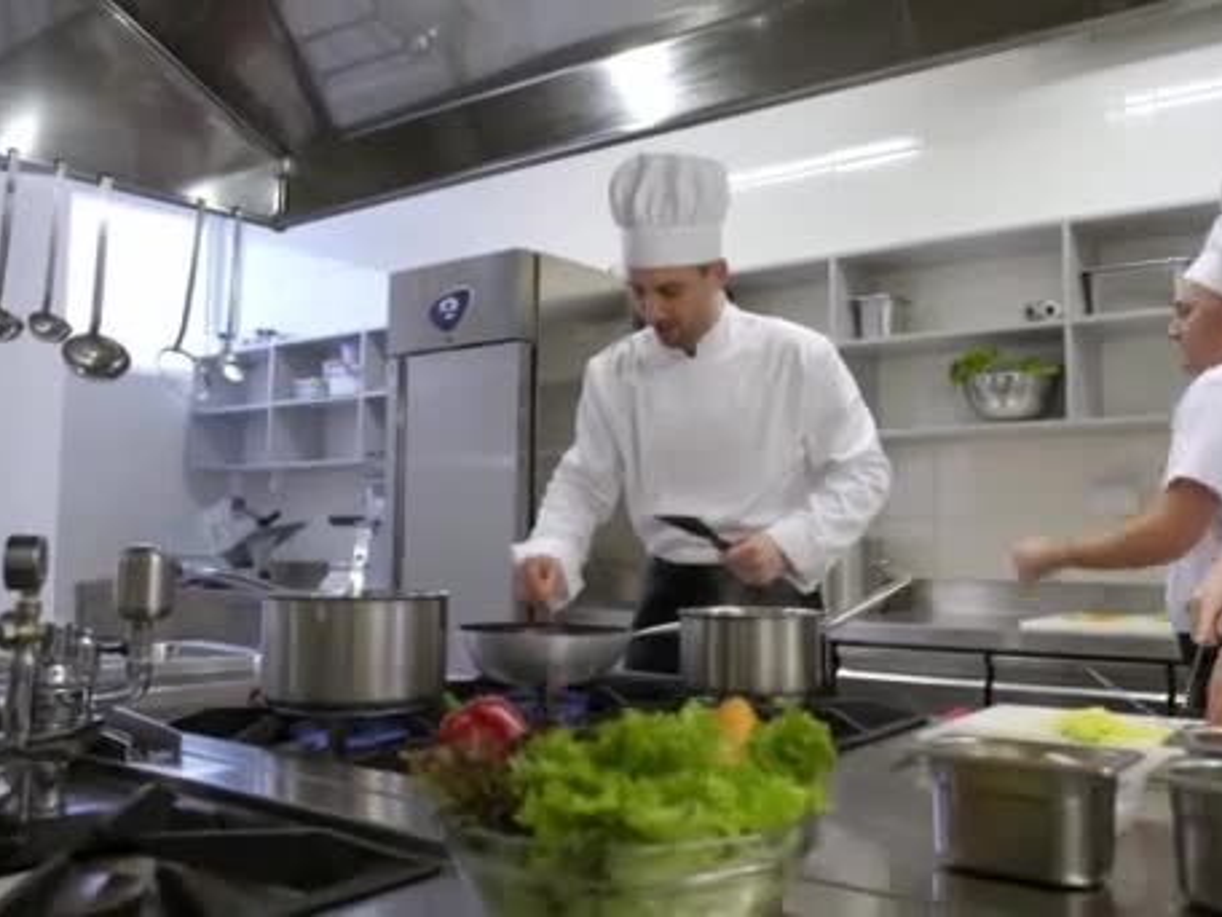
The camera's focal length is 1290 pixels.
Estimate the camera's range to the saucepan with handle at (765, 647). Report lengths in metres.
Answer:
roughly 1.74 m
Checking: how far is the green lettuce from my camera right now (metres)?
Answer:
roughly 0.95 m
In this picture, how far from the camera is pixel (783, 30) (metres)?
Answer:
roughly 1.93 m
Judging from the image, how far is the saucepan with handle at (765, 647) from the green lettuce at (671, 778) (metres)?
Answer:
roughly 0.80 m
